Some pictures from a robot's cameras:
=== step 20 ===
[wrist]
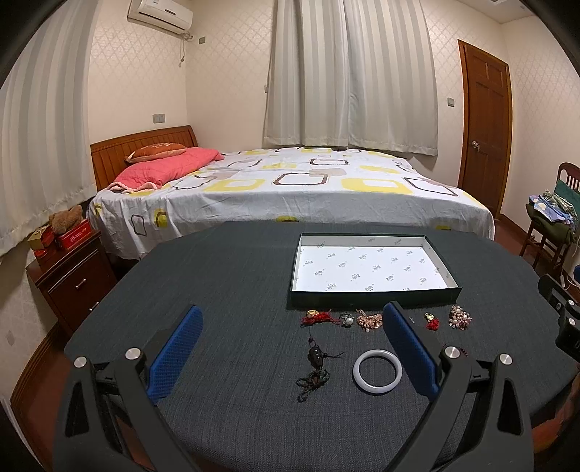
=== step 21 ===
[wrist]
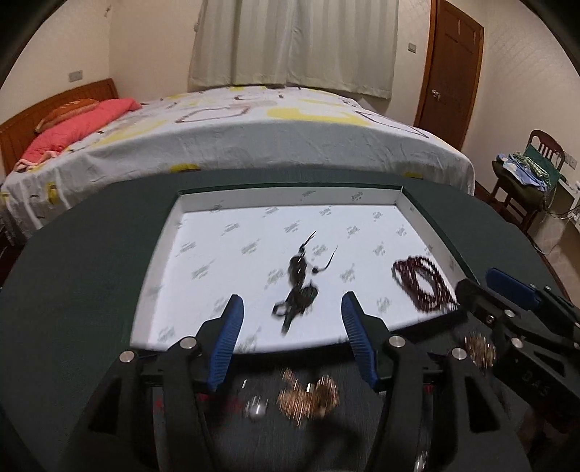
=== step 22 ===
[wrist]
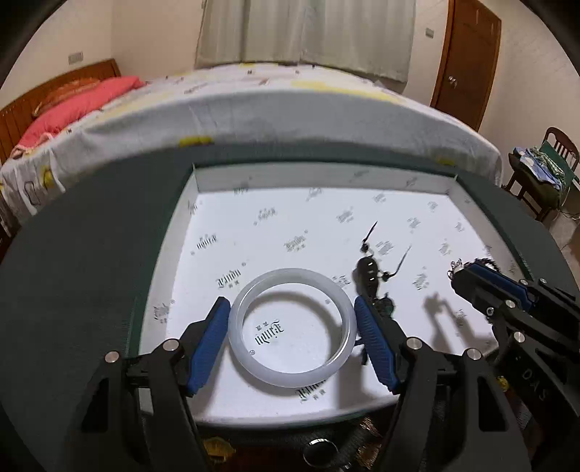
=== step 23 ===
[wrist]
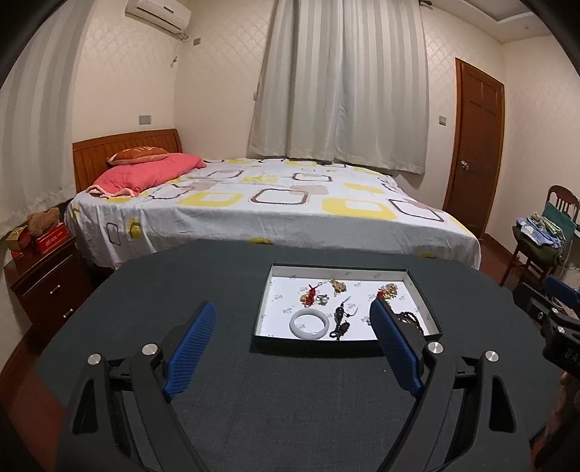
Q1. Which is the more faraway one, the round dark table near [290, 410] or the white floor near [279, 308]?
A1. the white floor

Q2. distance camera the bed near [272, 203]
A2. Roughly 805 mm from the viewpoint.

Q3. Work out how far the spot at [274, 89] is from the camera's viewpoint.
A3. Roughly 1639 mm.

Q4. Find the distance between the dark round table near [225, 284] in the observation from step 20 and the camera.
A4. 441 mm, roughly.

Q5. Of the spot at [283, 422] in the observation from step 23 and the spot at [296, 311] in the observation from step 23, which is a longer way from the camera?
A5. The spot at [296, 311] in the observation from step 23.

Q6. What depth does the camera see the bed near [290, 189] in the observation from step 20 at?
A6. 779 mm from the camera.

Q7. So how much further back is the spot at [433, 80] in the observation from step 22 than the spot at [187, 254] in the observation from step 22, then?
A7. My estimate is 1143 mm.

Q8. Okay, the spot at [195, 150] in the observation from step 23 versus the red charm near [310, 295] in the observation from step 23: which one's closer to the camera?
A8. The red charm near [310, 295] in the observation from step 23 is closer.

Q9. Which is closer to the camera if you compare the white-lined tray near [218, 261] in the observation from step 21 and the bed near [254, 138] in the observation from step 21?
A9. Closer: the white-lined tray

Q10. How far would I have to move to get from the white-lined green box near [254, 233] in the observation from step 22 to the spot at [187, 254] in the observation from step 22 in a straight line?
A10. They're about 59 mm apart.

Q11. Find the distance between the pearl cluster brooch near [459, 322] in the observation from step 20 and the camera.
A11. Depth: 287 mm.

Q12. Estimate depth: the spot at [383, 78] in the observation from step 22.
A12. Approximately 1356 mm.

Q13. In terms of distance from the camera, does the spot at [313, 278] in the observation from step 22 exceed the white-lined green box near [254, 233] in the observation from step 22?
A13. No

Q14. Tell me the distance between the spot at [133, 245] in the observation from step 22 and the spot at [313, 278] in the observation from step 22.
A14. Best guess: 172 mm.

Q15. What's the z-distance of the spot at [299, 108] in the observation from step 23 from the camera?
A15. It's 1677 mm away.

